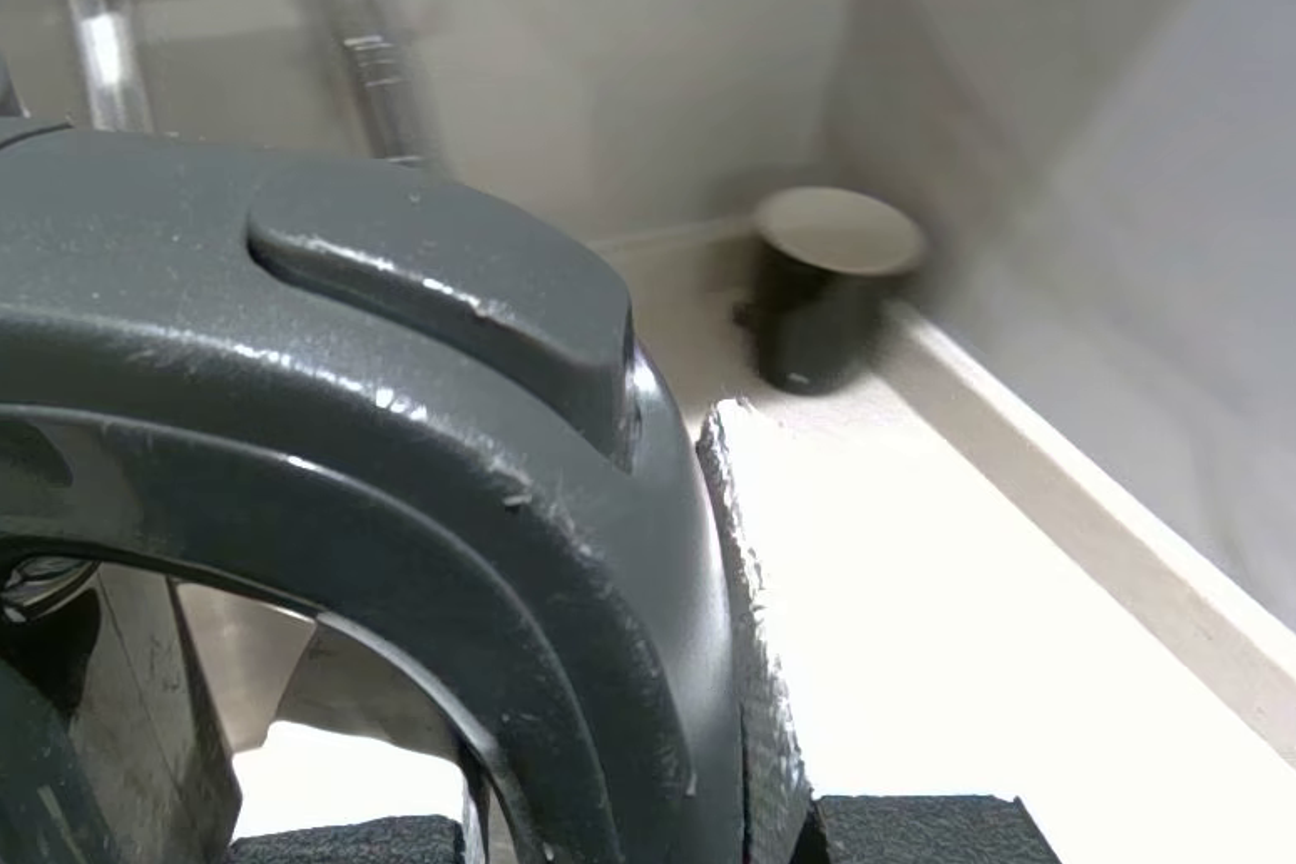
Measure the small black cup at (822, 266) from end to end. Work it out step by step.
Real size ≈ 12.1 cm
Edges: (766, 380), (859, 194)
Apparent size = √((859 - 766)² + (380 - 194)²) = 208 px
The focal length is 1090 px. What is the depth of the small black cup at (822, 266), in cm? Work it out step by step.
Depth = focal length · real size / apparent size = 1090 · 12.1 / 208 = 63.4 cm
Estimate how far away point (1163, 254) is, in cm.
50.1
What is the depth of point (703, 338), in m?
0.699
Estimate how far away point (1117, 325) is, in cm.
53.2
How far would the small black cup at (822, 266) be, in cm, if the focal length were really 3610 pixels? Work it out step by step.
Depth = focal length · real size / apparent size = 3610 · 12.1 / 208 = 210.0 cm
